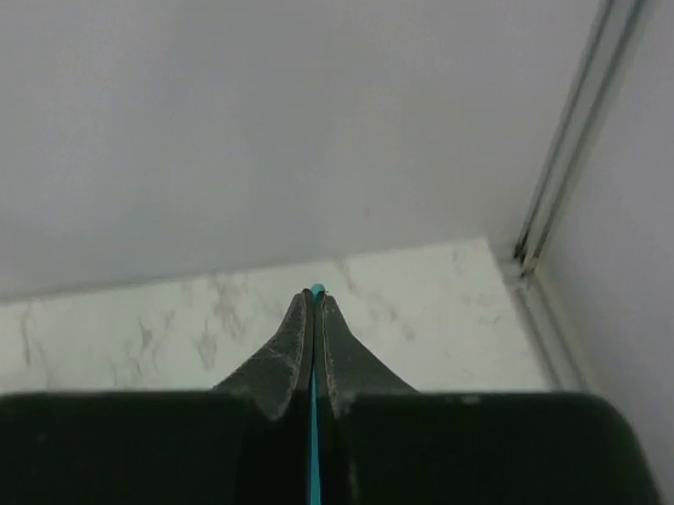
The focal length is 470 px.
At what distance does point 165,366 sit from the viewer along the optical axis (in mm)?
546

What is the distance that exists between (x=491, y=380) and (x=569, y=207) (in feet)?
0.70

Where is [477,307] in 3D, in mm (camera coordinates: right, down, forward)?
(166, 65, 566)

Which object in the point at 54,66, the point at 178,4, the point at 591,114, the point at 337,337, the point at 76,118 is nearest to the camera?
the point at 337,337

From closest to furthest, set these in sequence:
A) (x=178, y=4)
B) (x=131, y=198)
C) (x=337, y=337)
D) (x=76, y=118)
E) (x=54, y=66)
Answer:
1. (x=337, y=337)
2. (x=178, y=4)
3. (x=54, y=66)
4. (x=76, y=118)
5. (x=131, y=198)

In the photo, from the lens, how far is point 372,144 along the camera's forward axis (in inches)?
19.25

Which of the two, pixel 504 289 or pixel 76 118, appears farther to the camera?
pixel 504 289

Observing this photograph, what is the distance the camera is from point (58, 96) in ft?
1.34

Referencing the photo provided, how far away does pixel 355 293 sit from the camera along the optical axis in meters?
0.59

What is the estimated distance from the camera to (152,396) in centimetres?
3.4

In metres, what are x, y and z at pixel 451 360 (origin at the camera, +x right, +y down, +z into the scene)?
(0.127, 0.119, 0.526)

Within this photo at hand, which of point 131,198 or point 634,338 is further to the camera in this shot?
point 131,198

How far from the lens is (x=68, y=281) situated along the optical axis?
608mm

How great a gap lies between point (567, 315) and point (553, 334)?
0.04 metres

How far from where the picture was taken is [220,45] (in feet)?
1.28

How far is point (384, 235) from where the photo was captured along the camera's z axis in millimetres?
603

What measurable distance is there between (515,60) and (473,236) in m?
0.25

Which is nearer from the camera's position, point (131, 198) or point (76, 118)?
point (76, 118)

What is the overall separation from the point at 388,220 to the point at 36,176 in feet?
1.28

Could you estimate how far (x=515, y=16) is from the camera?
1.310ft

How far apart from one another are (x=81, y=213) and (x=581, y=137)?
54.3 cm

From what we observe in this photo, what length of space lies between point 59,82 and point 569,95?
47.6 cm

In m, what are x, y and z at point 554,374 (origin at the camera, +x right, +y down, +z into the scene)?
(0.236, 0.133, 0.519)
